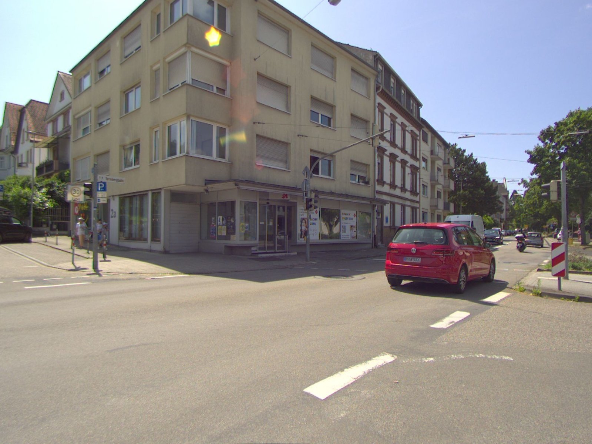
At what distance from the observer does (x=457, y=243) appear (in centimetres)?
858

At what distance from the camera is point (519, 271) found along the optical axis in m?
12.3

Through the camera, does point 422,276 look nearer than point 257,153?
Yes

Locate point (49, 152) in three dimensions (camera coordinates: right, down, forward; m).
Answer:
(-26.06, -7.02, 37.06)

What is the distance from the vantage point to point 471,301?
7325 millimetres

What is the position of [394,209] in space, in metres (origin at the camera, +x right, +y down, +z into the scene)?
(8.27, -1.03, 31.35)

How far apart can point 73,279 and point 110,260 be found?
4318mm

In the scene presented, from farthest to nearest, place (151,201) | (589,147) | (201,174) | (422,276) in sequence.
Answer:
(589,147) → (151,201) → (201,174) → (422,276)

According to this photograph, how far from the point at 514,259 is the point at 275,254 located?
10816 millimetres

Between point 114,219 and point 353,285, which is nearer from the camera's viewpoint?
point 353,285

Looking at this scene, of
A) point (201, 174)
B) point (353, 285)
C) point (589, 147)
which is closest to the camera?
point (353, 285)

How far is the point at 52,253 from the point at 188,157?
7.43 metres

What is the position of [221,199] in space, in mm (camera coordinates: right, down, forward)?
(-4100, -1157, 19814)

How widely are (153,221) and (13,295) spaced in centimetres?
1099

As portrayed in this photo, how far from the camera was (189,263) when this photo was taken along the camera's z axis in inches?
539

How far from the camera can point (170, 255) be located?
50.1ft

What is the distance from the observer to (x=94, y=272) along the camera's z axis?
36.4 feet

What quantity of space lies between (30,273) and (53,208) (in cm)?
2144

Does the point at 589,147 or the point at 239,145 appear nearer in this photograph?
the point at 239,145

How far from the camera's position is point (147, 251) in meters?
16.8

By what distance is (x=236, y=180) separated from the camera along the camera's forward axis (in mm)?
15291

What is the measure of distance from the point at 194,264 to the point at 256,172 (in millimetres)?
6236

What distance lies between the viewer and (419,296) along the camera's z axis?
7754 mm
